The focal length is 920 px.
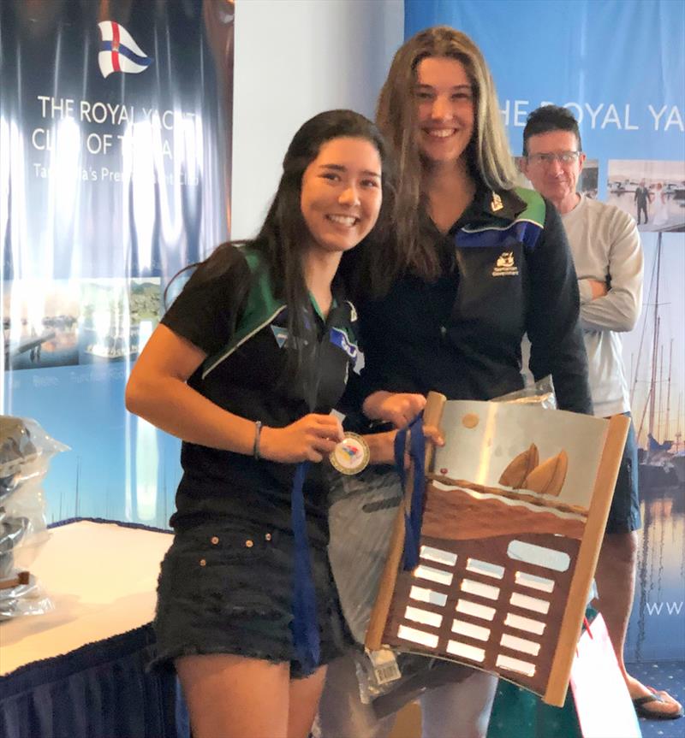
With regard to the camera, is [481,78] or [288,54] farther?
[288,54]

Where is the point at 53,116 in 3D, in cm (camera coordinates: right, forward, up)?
(-96, 305, 84)

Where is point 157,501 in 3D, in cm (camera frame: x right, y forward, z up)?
(-69, 342, -49)

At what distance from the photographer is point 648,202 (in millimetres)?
3414

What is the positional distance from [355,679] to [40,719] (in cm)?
51

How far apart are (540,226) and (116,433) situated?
212 centimetres

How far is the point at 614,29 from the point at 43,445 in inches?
108

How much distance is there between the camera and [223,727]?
1.28m

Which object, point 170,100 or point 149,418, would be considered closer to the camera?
point 149,418

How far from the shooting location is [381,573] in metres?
1.47

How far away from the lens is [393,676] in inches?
58.3

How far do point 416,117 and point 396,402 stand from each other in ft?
1.63

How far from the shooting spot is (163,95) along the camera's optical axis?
3291mm

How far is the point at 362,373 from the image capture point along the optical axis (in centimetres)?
164

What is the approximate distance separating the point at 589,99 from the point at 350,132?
2.28m

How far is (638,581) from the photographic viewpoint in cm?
346

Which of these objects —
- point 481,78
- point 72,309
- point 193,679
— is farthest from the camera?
point 72,309

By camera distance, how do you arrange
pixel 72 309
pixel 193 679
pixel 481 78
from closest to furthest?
pixel 193 679
pixel 481 78
pixel 72 309

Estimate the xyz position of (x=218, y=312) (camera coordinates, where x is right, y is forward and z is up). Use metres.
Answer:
(-0.17, 1.27, 0.08)

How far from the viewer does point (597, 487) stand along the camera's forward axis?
1318mm

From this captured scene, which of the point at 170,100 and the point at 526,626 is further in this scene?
the point at 170,100

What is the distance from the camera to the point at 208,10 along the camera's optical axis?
10.9 ft

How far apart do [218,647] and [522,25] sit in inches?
110
